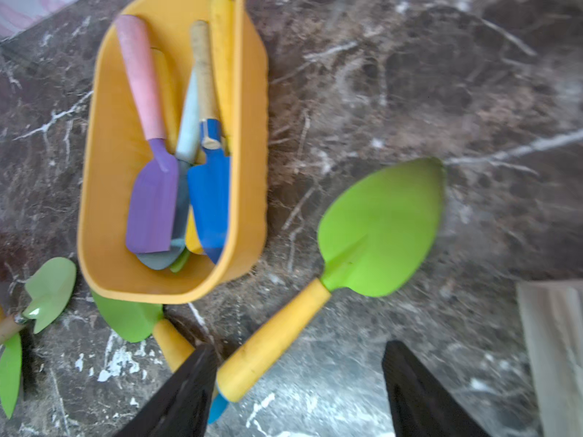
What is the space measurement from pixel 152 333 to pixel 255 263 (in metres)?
0.141

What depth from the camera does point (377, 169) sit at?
0.189 m

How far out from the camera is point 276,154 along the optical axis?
0.739 feet

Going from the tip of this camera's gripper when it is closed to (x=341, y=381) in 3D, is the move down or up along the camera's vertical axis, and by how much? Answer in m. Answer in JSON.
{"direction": "down", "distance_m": 0.062}

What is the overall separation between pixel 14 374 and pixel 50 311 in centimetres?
9.2

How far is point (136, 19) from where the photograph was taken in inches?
8.80

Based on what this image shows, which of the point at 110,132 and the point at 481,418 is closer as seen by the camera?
the point at 481,418

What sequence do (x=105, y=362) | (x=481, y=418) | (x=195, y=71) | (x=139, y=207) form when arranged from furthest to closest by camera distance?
(x=105, y=362) → (x=139, y=207) → (x=195, y=71) → (x=481, y=418)

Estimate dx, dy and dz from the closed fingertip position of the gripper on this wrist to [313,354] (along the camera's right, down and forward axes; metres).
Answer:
(0.015, 0.049, 0.096)

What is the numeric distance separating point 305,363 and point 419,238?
123 millimetres

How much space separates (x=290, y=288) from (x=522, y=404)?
158mm

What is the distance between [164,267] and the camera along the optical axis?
0.229 metres

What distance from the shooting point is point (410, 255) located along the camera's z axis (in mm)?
167

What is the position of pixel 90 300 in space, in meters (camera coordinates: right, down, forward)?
(-0.245, 0.094, 0.302)

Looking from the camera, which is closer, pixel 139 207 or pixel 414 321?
pixel 414 321

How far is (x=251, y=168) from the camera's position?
18.1cm

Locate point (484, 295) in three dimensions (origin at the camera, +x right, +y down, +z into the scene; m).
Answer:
(0.124, 0.046, 0.154)

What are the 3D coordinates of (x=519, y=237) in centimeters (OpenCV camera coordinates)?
(14.3, 1.1, 15.1)

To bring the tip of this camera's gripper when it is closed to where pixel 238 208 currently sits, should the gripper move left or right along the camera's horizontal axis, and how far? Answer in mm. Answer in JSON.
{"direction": "left", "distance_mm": 36}

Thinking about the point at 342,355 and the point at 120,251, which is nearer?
the point at 342,355

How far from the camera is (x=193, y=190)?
8.53 inches

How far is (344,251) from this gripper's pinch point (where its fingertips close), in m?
0.103

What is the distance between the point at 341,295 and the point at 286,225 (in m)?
0.070

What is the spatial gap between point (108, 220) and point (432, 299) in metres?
0.279

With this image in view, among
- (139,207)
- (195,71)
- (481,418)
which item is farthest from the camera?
(139,207)

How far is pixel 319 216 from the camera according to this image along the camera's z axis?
0.203m

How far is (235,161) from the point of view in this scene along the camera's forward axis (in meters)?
0.159
